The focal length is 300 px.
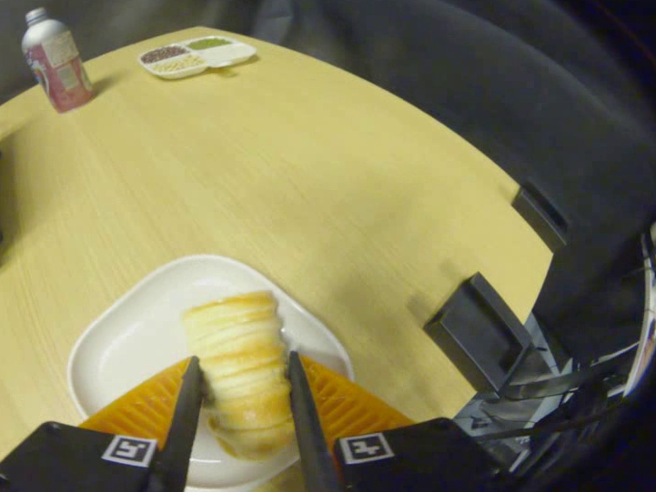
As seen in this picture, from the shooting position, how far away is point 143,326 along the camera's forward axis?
135mm

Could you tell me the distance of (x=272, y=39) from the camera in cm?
65.1

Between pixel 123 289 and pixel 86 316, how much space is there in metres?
0.03

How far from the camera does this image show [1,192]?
0.534 ft

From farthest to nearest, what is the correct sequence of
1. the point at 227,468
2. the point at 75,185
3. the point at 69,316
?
the point at 75,185
the point at 69,316
the point at 227,468

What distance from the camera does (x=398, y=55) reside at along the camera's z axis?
1.917 feet

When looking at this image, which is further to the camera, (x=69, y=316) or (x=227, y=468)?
(x=69, y=316)

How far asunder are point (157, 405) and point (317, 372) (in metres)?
0.07

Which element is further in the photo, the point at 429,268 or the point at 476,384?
the point at 429,268

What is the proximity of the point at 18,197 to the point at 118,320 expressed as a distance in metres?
0.21

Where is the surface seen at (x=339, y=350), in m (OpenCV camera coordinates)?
(0.008, 0.061, 0.146)

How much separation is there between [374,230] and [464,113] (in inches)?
23.62

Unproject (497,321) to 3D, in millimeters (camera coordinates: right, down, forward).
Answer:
(106, 49, 154)

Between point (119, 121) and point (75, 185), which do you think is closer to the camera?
point (75, 185)

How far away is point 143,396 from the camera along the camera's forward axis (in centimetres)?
8.5

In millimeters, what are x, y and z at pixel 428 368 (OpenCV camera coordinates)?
(63, 79, 154)

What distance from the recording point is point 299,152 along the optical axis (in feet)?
0.79

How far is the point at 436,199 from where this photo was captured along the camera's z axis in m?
0.24

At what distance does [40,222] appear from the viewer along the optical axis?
0.16 meters

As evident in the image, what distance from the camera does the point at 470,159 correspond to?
0.29 m

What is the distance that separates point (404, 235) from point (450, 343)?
0.303ft

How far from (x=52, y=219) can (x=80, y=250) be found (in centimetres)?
5.7

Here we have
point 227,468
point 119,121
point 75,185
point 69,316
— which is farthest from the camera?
point 119,121
